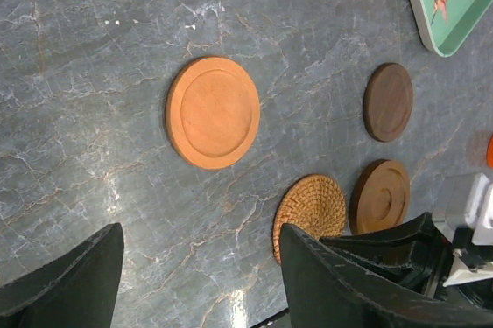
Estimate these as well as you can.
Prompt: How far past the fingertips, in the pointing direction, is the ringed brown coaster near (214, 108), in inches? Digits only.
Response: 6.2

